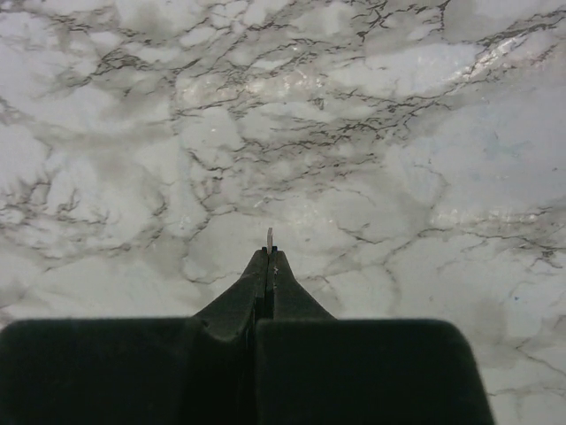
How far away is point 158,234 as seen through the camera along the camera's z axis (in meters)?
0.264

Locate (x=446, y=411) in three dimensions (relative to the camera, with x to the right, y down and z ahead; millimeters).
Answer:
(14, 17, 29)

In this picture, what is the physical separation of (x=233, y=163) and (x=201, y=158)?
2.3 centimetres

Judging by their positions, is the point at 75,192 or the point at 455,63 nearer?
the point at 455,63

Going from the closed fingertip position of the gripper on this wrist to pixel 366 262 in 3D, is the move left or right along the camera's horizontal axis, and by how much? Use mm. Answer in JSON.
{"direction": "right", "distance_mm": 60}

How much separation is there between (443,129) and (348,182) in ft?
0.201

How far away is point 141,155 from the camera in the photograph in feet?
0.812

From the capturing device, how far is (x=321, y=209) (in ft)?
0.744

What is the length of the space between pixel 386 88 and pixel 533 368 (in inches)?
7.98

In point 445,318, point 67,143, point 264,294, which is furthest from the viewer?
point 67,143

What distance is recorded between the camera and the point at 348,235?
0.745ft

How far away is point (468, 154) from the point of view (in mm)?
196

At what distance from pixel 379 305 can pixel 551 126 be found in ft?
0.473

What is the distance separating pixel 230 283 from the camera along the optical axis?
261 mm

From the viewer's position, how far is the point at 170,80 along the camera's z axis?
226 millimetres

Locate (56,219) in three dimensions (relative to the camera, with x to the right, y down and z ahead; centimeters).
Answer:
(-19.0, 0.4, 28.5)

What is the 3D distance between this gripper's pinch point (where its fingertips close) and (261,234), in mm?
95

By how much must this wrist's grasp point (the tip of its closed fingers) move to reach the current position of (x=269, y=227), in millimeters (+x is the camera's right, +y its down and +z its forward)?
(-5, -11, 91)

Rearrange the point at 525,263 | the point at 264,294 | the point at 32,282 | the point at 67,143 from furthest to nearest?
the point at 32,282, the point at 67,143, the point at 525,263, the point at 264,294

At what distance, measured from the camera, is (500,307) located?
0.711 feet

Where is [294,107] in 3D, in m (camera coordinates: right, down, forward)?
(0.005, -0.065, 0.212)

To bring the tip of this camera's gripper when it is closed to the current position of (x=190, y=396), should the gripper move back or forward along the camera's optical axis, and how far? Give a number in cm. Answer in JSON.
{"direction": "back", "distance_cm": 11.4}

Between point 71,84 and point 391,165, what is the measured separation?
22.8 cm

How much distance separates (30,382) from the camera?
3.1cm

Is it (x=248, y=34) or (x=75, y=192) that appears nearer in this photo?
(x=248, y=34)
